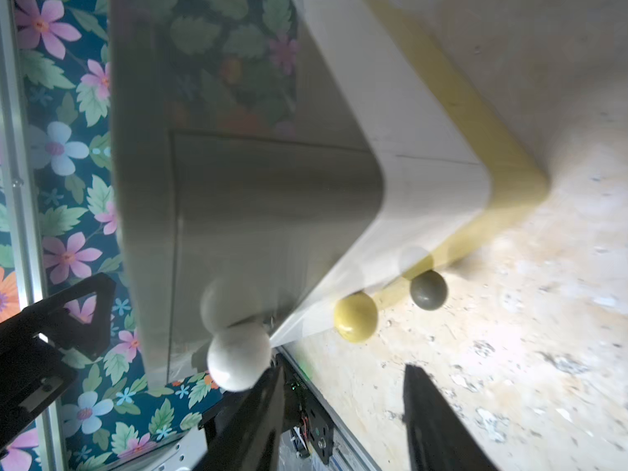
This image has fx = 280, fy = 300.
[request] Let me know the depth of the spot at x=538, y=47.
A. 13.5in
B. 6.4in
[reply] B. 6.4in
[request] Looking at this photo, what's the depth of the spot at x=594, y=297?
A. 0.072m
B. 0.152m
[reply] B. 0.152m
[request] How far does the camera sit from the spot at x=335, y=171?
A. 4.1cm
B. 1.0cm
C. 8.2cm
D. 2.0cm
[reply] C. 8.2cm
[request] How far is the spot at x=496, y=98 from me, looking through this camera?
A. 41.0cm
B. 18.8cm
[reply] B. 18.8cm
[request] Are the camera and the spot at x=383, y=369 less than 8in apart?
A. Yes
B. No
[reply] B. No
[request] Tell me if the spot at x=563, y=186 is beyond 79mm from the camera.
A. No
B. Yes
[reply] B. Yes
